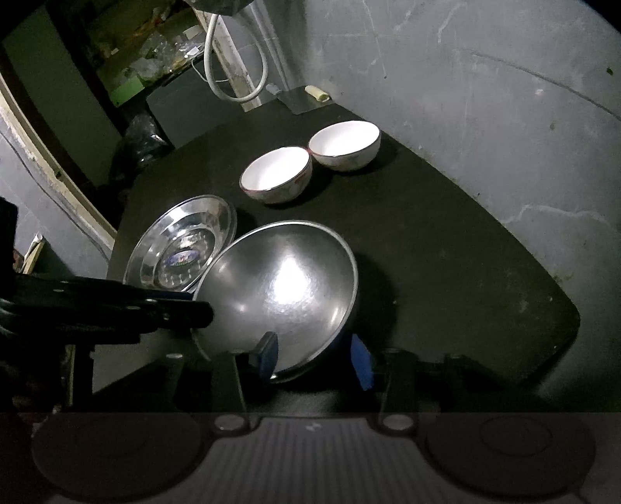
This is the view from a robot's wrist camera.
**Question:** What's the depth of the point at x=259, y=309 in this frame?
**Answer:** Depth: 0.204 meters.

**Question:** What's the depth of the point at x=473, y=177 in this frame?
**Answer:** Depth: 0.243 meters.

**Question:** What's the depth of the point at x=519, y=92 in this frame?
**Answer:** Depth: 0.131 meters.

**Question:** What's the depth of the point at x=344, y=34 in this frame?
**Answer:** Depth: 0.304 meters.

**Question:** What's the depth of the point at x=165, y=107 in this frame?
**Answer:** Depth: 0.973 meters.

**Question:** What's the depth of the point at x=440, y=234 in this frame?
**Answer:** Depth: 0.239 meters.

